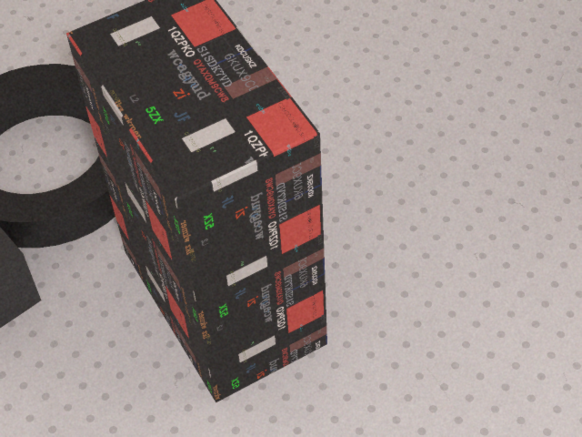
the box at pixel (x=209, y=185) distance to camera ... 0.47 m
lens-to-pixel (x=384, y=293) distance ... 0.63 m
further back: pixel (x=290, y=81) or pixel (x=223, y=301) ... pixel (x=290, y=81)
